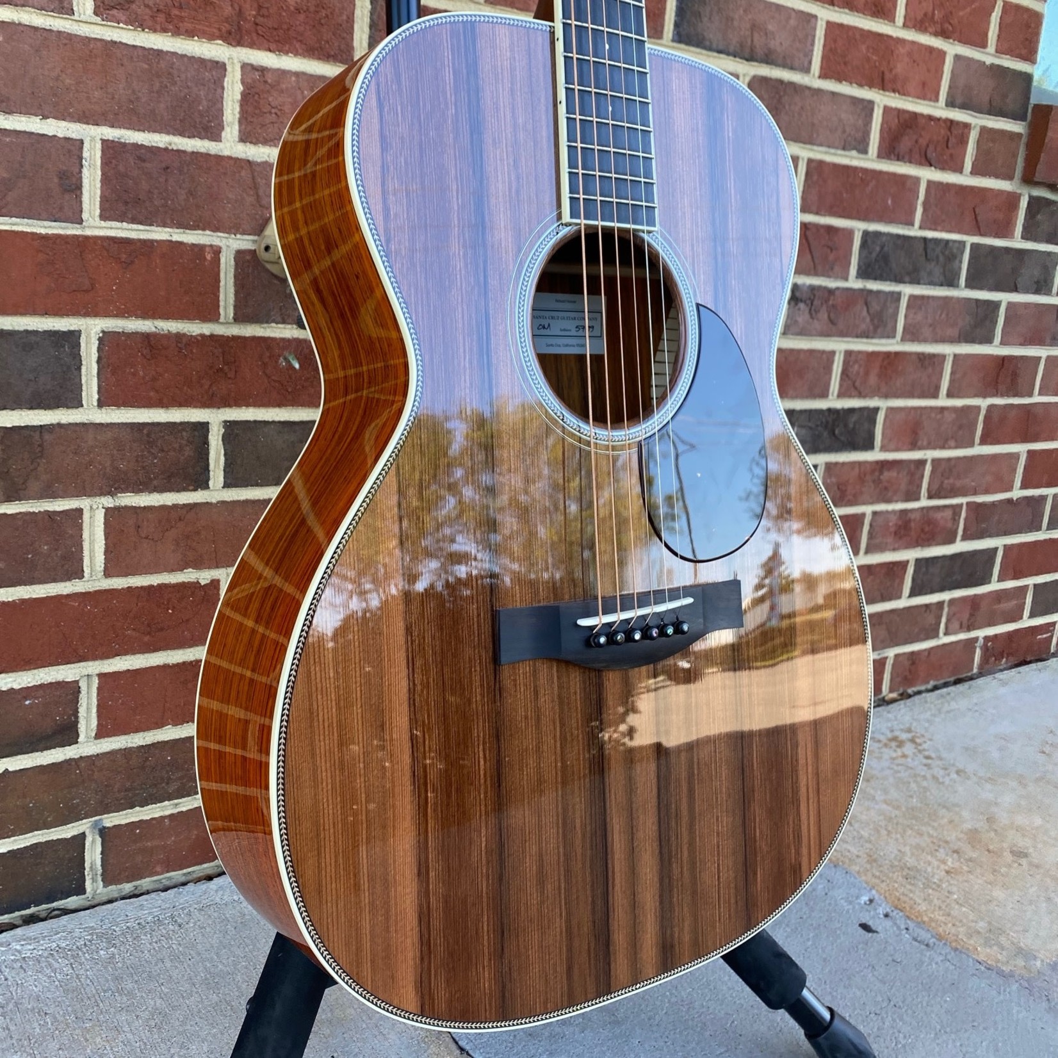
From the viewpoint of this photo, the ebony bridge at (619, 626) is 678 millimeters away.
Along the camera's viewing axis, the guitar soundhole at (610, 325) is 744 millimeters out.
distance from the guitar soundhole at (610, 325) to the ebony bridge at (619, 626) is roughly 168 millimeters
Width-wise, the guitar soundhole at (610, 325) comes in at 105 millimeters.
